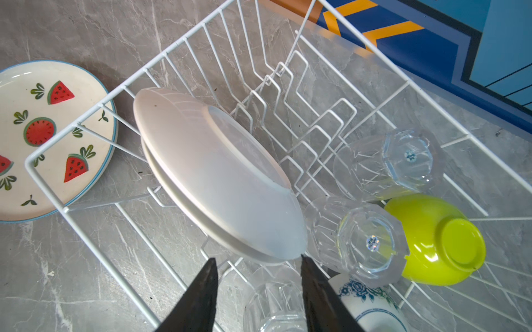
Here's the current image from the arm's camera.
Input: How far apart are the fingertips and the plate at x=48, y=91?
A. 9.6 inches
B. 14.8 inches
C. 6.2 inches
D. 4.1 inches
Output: B
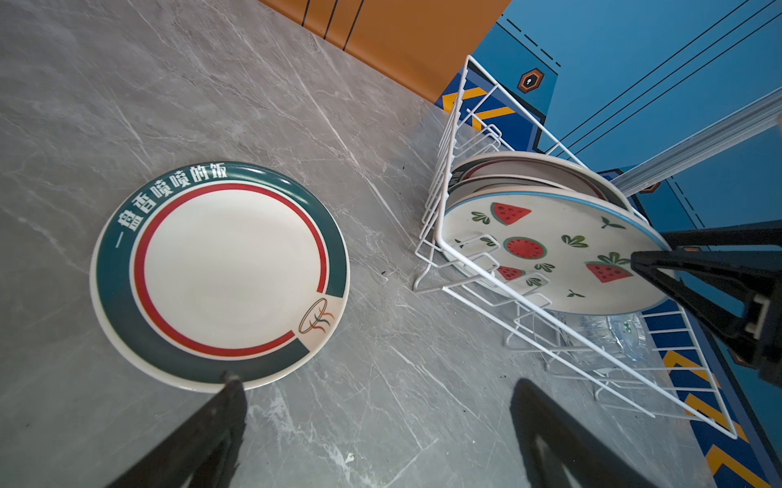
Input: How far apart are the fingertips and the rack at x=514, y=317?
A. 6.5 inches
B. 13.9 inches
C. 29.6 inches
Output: B
